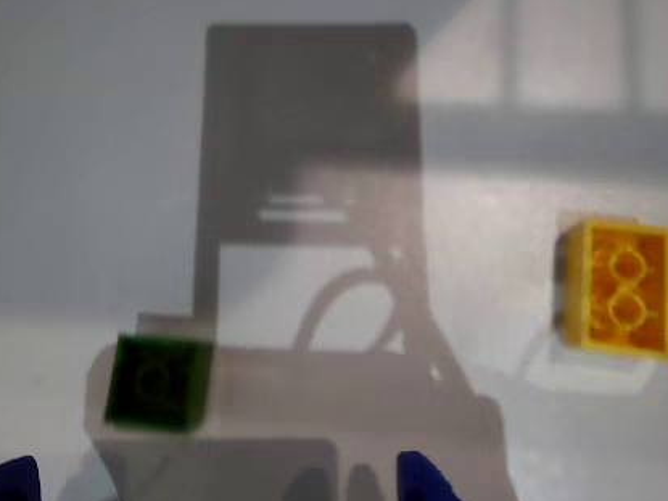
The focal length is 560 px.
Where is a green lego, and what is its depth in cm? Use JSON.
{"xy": [155, 380], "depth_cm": 11.5}
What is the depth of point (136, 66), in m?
0.140
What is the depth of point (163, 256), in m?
0.128
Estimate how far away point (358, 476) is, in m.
0.114
